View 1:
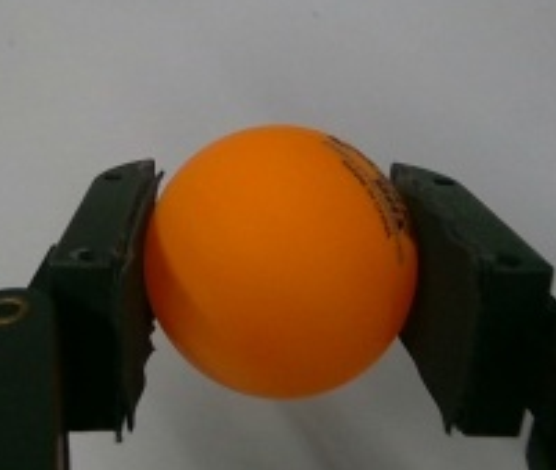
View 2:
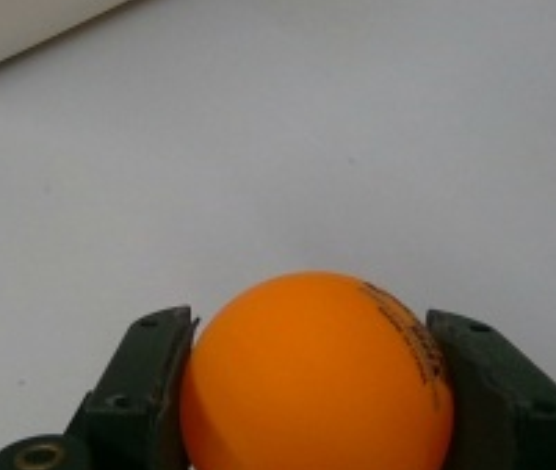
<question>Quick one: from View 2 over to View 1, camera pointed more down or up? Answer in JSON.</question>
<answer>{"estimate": "down"}</answer>
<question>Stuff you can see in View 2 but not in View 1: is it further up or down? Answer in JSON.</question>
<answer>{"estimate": "up"}</answer>
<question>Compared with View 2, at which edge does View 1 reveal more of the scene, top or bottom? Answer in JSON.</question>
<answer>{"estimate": "bottom"}</answer>
